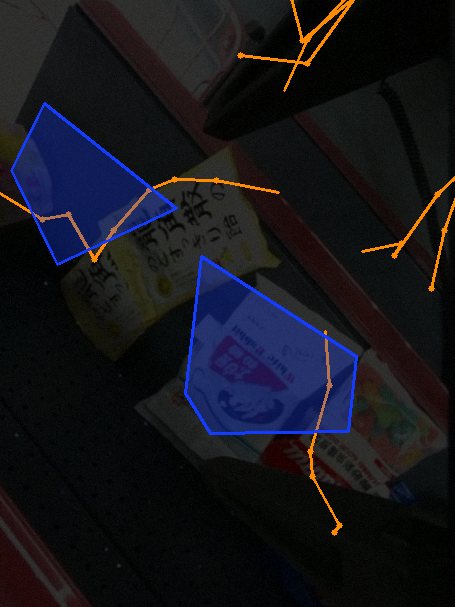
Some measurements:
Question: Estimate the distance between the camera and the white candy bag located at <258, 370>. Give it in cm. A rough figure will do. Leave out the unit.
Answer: 45

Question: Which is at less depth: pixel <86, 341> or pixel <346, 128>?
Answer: pixel <86, 341>

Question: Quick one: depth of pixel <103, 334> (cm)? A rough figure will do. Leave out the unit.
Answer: 56

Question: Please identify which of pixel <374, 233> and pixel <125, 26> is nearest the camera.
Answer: pixel <125, 26>

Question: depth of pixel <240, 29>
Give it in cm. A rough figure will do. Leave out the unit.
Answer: 79

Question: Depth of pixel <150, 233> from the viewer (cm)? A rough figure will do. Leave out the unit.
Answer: 49

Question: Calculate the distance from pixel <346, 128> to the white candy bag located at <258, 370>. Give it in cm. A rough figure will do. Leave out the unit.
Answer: 63

